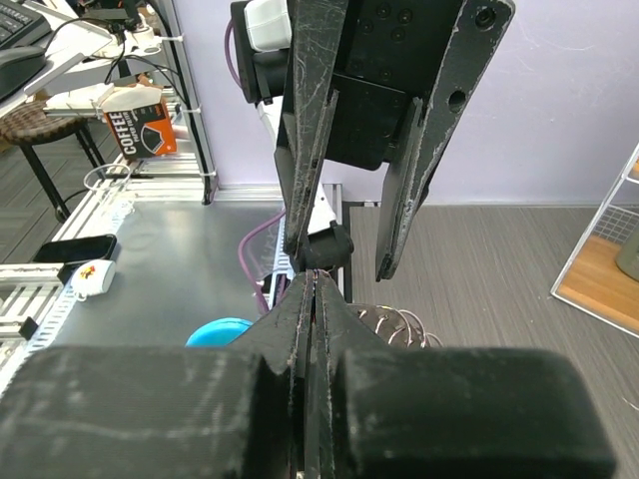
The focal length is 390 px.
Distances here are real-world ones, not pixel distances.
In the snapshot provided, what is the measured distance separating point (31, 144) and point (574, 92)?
1.70 metres

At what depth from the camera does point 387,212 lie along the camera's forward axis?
0.18m

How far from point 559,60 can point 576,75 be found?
1.93 inches

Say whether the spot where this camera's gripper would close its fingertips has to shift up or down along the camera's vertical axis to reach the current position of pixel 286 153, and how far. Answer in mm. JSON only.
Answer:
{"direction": "up", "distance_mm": 64}

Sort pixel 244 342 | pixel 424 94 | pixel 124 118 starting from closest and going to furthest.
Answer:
pixel 244 342, pixel 424 94, pixel 124 118

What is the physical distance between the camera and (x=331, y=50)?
159 millimetres

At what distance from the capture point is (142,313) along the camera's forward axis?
645 mm

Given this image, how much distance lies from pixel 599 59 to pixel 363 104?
0.73 meters

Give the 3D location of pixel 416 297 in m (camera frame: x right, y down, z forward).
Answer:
(0.161, 0.099, 0.658)

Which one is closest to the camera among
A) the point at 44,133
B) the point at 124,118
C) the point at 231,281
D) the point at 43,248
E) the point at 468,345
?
the point at 468,345

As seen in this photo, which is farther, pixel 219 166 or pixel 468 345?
pixel 219 166

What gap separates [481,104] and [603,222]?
1.038 ft

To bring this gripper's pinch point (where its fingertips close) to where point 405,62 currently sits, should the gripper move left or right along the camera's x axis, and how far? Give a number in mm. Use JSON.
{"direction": "right", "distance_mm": 42}

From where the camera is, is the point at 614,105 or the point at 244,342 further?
the point at 614,105

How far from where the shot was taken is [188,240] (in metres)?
0.77

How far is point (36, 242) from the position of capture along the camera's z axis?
6.182 feet

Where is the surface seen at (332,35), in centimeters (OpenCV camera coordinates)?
(0.5, -8.2, 15.7)

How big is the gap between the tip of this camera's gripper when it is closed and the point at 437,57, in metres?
0.12

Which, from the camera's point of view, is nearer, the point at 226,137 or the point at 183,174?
the point at 226,137

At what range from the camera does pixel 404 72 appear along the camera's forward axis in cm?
18.2

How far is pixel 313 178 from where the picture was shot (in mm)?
165

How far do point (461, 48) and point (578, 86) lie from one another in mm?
734

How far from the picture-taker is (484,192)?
900 millimetres

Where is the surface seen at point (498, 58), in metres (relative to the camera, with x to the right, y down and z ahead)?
(0.318, -0.324, 0.693)

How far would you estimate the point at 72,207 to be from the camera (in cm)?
201.9

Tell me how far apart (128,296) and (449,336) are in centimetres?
53.8

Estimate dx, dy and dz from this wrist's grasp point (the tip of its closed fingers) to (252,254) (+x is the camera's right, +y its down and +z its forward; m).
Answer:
(-0.127, 0.012, 0.588)
